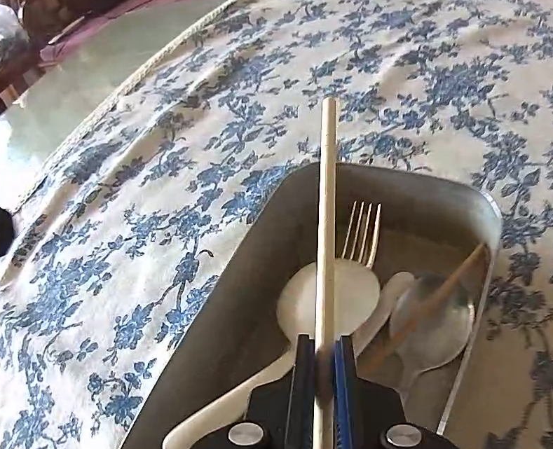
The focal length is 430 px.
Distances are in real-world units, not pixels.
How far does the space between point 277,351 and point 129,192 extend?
21.9 centimetres

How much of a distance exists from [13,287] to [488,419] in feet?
1.27

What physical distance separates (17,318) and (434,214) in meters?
0.33

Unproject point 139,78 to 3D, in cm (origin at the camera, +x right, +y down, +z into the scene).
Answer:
(-19.0, -19.9, 54.7)

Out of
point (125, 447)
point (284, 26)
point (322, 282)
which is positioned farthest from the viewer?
point (284, 26)

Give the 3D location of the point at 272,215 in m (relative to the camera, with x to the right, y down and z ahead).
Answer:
(-0.002, -0.005, 0.237)

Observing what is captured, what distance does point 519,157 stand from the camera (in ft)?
0.90

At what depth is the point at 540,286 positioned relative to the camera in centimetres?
20.8

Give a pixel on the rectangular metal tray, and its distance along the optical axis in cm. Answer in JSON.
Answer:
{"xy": [214, 303], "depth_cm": 20.4}

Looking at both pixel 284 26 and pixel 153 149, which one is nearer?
pixel 153 149

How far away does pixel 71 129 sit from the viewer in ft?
1.71

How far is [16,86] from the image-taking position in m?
1.48

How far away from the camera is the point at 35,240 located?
14.92 inches

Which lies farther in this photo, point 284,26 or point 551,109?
point 284,26

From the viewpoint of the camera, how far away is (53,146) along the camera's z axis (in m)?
0.51

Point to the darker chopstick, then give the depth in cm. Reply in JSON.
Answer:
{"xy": [432, 303], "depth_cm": 20.2}

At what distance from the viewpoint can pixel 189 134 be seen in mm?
411

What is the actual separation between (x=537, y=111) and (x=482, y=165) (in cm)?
8.9

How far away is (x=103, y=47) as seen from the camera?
2.431 feet

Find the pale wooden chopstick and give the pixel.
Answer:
[326, 262]
